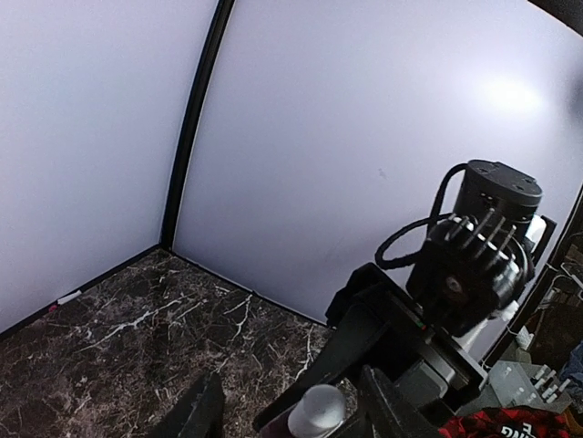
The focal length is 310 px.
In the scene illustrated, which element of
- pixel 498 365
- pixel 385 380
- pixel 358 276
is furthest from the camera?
pixel 498 365

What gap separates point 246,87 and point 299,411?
754 mm

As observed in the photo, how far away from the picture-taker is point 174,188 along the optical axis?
2.770ft

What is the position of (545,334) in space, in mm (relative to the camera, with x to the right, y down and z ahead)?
(1228, 535, 1045)

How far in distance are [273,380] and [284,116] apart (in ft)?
1.907

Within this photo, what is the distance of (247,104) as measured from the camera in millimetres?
741

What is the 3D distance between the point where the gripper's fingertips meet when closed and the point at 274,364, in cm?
54.8

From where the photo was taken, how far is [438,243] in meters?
0.102

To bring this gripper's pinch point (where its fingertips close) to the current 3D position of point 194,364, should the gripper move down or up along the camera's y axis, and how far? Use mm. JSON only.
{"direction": "down", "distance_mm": 213}

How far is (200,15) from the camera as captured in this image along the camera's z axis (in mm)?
639

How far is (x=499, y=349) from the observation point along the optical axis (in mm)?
673

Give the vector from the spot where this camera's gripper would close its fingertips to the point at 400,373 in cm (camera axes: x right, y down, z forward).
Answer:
(5.8, 2.5, 4.9)

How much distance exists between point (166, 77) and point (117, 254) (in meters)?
0.447

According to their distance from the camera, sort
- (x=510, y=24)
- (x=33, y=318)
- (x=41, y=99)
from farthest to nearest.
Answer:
(x=510, y=24) > (x=33, y=318) > (x=41, y=99)

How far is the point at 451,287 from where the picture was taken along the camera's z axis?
0.354 feet

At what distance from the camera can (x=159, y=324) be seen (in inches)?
23.01

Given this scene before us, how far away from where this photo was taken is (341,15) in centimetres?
61.1

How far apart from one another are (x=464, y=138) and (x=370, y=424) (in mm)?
690

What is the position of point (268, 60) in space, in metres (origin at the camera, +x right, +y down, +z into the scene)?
(-0.039, -0.388, 0.695)

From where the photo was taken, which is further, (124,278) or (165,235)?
(165,235)

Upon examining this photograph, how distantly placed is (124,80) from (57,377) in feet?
1.836

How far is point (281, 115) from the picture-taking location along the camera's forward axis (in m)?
0.722

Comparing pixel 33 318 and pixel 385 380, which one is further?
pixel 33 318

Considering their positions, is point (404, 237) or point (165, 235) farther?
point (165, 235)

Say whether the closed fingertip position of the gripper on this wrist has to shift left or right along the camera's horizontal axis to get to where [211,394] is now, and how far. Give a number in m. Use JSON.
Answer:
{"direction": "left", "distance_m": 0.023}

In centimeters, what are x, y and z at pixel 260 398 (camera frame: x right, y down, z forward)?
(-4.2, 31.8, 49.9)

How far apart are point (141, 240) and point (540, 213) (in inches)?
40.66
